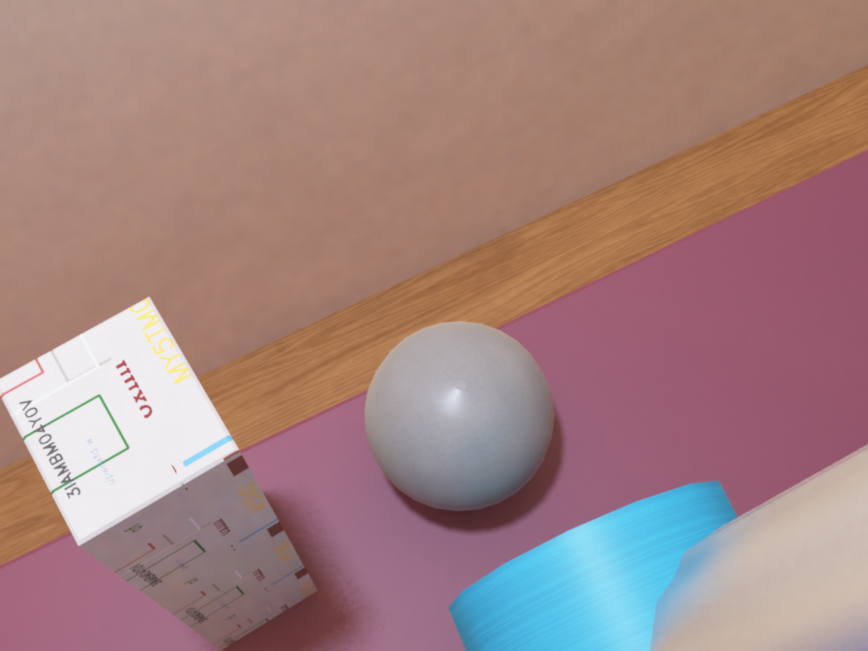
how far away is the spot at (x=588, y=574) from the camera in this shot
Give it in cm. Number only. 30.3
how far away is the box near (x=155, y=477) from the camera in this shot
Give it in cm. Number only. 26.6
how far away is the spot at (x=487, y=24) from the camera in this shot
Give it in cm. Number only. 91.7
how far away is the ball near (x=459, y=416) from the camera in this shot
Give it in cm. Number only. 39.7
